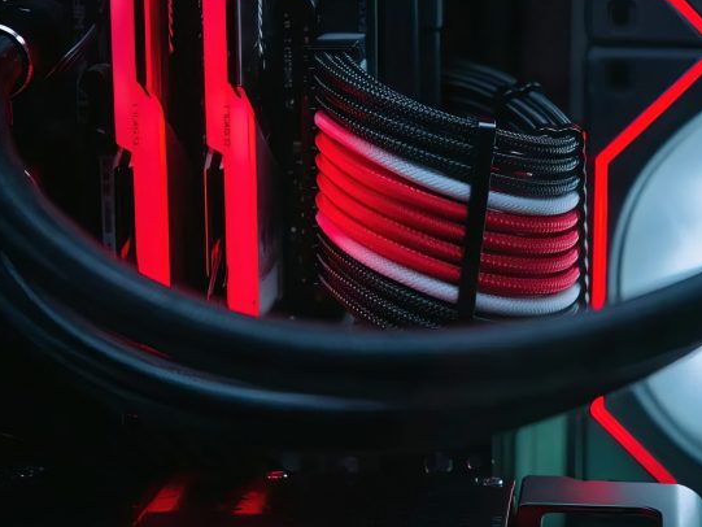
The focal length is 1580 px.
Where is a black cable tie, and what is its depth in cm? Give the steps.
Pixel: (476, 218)
Edge pixels: (463, 319), (487, 122)
Span in pixels = sqrt((487 - 463)^2 + (319 - 122)^2) = 198 px
True span ≈ 4.6 cm
Depth = focal length * true span / span in pixels = 1580 * 4.6 / 198 = 36.7 cm
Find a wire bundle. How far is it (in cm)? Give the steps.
Pixel: (431, 203)
Edge pixels: (317, 146), (581, 257)
Span in pixels = sqrt((581 - 317)^2 + (257 - 146)^2) = 286 px
True span ≈ 6.8 cm
Depth = focal length * true span / span in pixels = 1580 * 6.8 / 286 = 37.6 cm
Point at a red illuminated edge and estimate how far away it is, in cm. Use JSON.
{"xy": [604, 175], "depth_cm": 40.8}
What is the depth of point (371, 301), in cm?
37.6
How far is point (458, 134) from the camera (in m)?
0.37
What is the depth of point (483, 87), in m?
0.43
